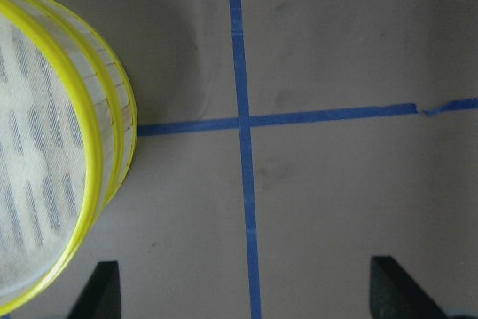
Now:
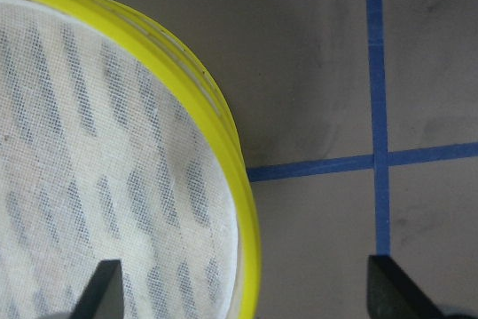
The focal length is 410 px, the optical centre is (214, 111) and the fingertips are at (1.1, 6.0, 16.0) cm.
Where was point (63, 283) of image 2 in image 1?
out of view
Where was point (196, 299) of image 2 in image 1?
[75, 199]
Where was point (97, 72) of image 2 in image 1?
[8, 39]
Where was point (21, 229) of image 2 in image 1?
out of view
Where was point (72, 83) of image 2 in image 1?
out of view
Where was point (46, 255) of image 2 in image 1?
out of view
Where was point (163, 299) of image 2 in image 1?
[53, 199]
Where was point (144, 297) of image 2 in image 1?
[39, 197]
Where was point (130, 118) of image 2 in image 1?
[30, 71]
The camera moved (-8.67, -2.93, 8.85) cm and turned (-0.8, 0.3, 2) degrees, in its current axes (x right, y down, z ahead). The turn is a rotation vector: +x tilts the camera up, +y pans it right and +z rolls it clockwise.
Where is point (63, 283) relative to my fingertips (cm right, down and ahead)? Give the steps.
Match in image 1: out of view, so can't triangulate
Depth ≈ 19.3 cm
Right of the camera = (x − centre x) × depth / focal length = (63 − 214) × 19.3 / 410 = -7.1 cm
Down from the camera = (y − centre y) × depth / focal length = (283 − 111) × 19.3 / 410 = 8.1 cm
Offset = (right, down, depth) − fingertips = (-7.1, 8.1, 19.3) − (1.1, 6.0, 16.0) = (-8.2, 2.1, 3.3) cm
Is that point where the fingertips would close? no
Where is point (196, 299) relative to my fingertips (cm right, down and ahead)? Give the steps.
Match in image 1: (75, 199)
Lens distortion: small
Without the rotation = (75, 199) rotated by (0.8, -0.3, -2) degrees = (76, 198)
Shift in x = 76 − 196 = -120 px
Pixels from centre = 76 − 214 = -138 px
Depth = (focal length × move right − pixels from centre × move ahead) / shift = (410 × (-8.67) − (-138) × 8.85) / (-120) = (-3554.7 − (-1221.3)) / (-120) = -2333.4 / (-120) = 19.4 cm
Right of the camera = (x − centre x) × depth / focal length = (196 − 214) × 19.4 / 410 = -0.9 cm
Down from the camera = (y − centre y) × depth / focal length = (299 − 111) × 19.4 / 410 = 8.9 cm
Offset = (right, down, depth) − fingertips = (-0.9, 8.9, 19.4) − (1.1, 6.0, 16.0) = (-2.0, 2.9, 3.4) cm
Is that point where the fingertips would close? no
